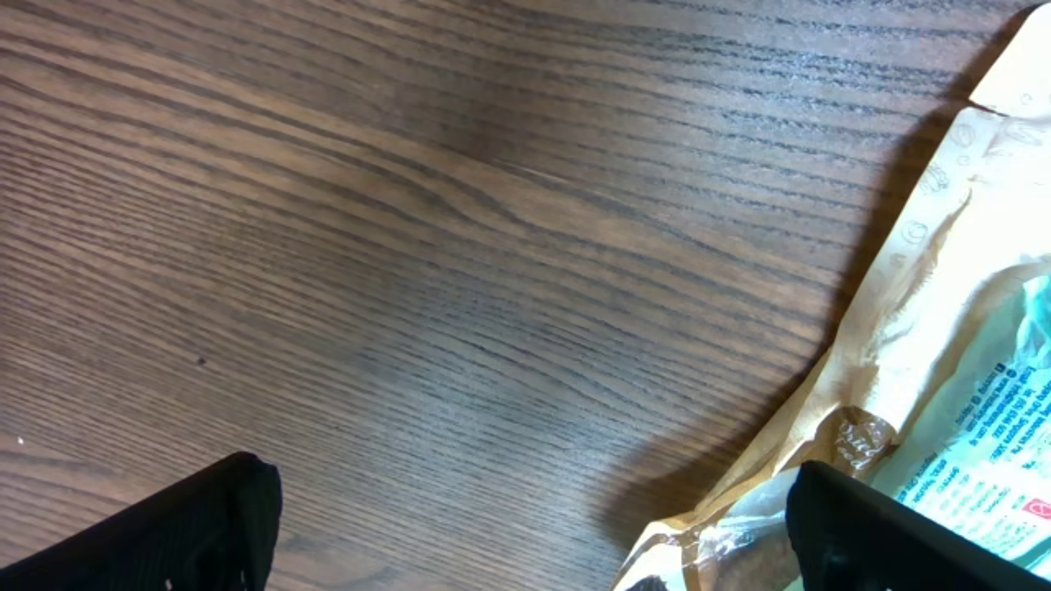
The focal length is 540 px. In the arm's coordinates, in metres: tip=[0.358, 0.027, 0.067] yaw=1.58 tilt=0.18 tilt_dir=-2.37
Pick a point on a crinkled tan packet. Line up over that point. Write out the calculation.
Crinkled tan packet: at (969, 240)
Where the gripper would land: (555, 330)
Offset right in the image ≈ 0.107 m
Offset up in the image ≈ 0.034 m
Image right, in the arm's axes = (cos(yaw), sin(yaw)) = (cos(1.58), sin(1.58)) = (-0.009, 1.000)
Image up, in the arm's axes = (-sin(yaw), cos(yaw)) = (-1.000, -0.009)
Move = offset right × image right + offset up × image up = 0.107 × (-0.009, 1.000) + 0.034 × (-1.000, -0.009) = (-0.035, 0.107) m
Goal = tip + move = (0.358, 0.027) + (-0.035, 0.107) = (0.323, 0.134) m
Length of the move = √((-0.035)² + 0.107²) = 0.113 m
Lined up already (within 0.02 m)? 0.113 ≥ 0.02, so no
